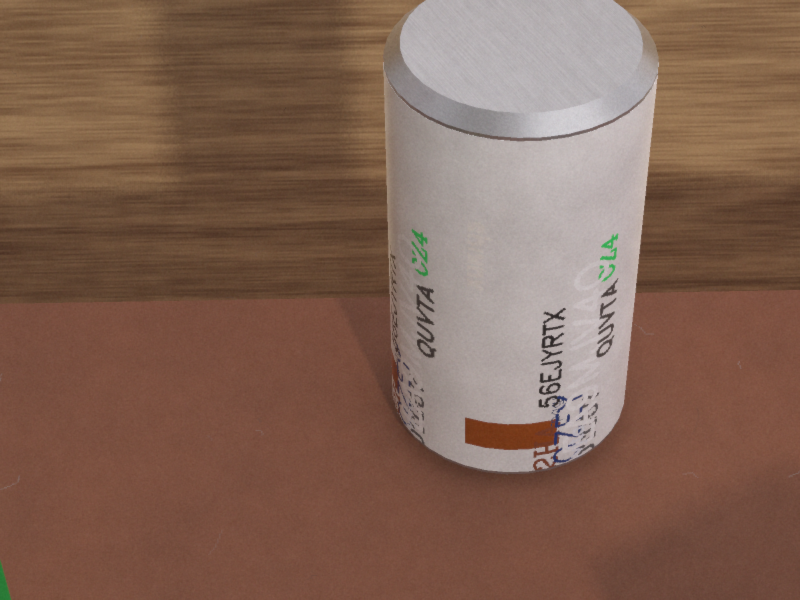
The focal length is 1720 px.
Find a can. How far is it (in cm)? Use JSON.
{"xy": [515, 223], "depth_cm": 40.7}
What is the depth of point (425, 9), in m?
0.422
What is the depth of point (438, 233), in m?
0.418
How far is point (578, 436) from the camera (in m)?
0.464
